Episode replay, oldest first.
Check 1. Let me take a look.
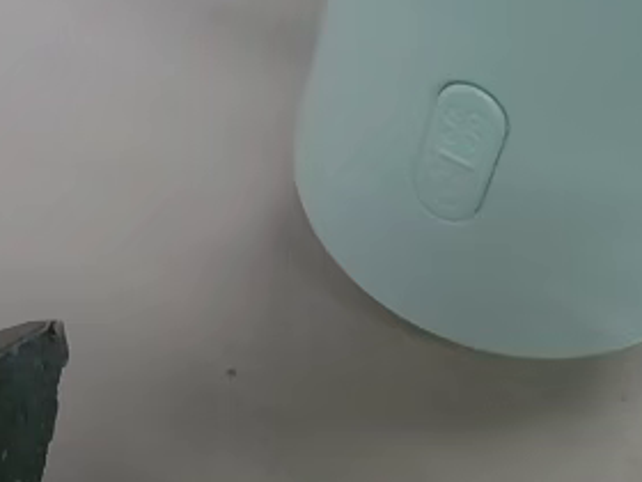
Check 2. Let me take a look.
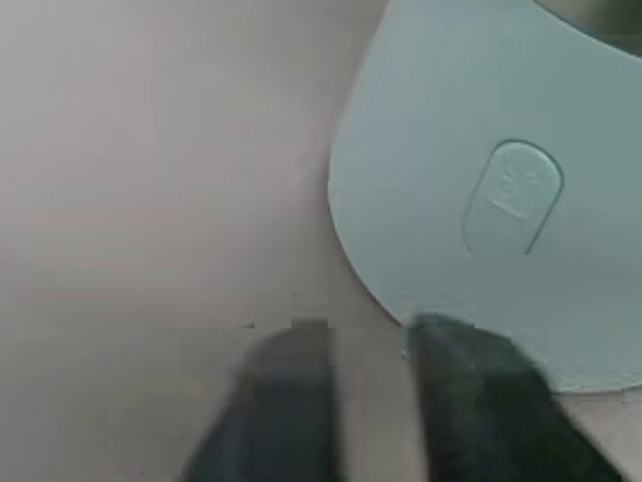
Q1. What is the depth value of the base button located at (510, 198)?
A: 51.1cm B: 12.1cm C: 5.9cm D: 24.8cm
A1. B: 12.1cm

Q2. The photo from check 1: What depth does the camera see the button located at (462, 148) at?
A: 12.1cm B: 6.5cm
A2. A: 12.1cm

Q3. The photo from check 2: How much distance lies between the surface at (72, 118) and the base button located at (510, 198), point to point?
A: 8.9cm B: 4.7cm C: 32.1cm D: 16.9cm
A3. A: 8.9cm

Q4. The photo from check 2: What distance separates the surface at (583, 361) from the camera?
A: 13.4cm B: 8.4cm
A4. A: 13.4cm

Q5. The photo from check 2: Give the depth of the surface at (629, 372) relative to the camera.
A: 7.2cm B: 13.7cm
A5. B: 13.7cm

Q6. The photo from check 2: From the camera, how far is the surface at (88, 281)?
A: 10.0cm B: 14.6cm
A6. B: 14.6cm

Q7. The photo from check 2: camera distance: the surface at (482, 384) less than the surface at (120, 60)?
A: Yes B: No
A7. A: Yes

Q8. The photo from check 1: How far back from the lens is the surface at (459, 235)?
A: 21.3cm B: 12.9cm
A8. B: 12.9cm

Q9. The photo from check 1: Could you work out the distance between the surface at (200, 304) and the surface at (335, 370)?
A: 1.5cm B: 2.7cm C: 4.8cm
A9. B: 2.7cm

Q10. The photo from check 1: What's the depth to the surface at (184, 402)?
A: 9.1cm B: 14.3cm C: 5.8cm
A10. B: 14.3cm

